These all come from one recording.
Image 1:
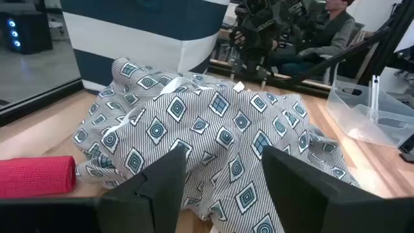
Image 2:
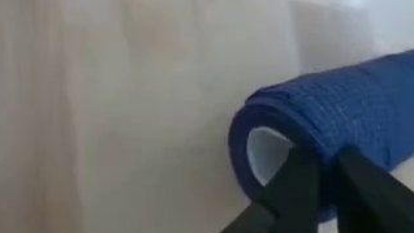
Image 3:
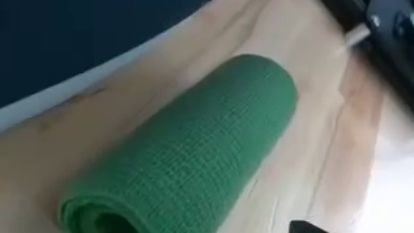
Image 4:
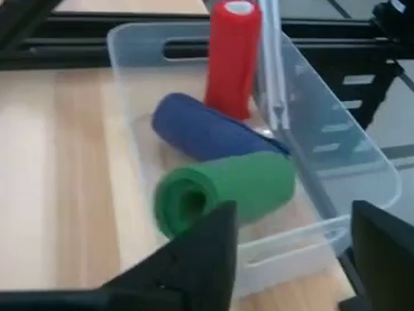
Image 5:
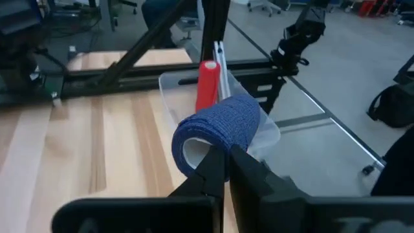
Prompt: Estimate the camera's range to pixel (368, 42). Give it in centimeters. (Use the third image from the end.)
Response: 35.5

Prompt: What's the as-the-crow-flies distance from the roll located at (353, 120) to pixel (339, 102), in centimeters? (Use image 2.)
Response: 0.6

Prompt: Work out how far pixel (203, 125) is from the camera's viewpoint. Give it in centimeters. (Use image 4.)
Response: 26.5

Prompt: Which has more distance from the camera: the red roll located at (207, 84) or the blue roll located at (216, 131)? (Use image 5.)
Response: red roll

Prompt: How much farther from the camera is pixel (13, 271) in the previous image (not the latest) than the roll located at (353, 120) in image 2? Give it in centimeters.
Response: 12.4

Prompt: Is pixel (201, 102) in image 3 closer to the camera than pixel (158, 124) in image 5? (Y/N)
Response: Y

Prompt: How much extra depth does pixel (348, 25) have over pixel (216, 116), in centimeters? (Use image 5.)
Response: 402.1

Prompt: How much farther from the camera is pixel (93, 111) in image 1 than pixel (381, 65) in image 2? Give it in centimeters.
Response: 12.2

